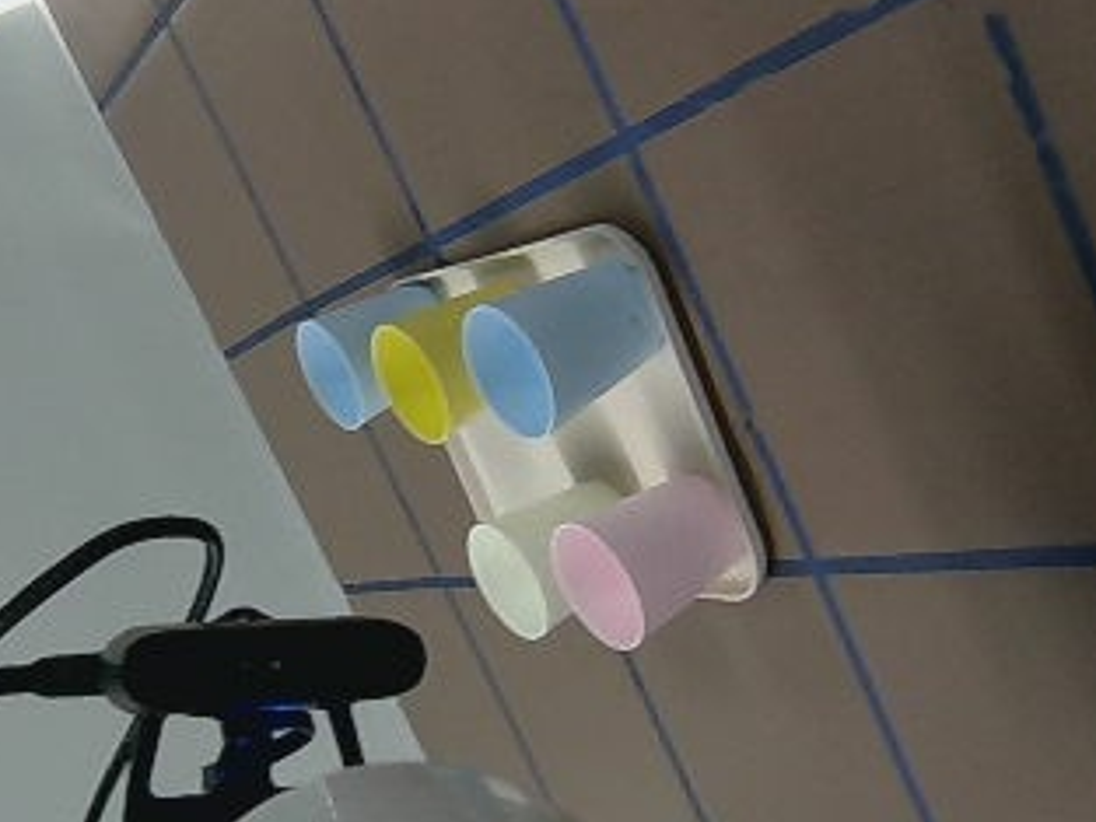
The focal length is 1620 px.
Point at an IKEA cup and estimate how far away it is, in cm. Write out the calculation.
Location: (632, 564)
Edges: (570, 601), (736, 518)
Span in pixels = √((736 − 570)² + (601 − 518)²) = 186 px
Physical span ≈ 9.9 cm
Distance from the camera = focal length × physical span ÷ span in pixels = 1620 × 9.9 ÷ 186 = 86.2 cm
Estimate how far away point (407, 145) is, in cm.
98.5
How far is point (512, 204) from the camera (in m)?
0.92
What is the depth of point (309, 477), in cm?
144.7
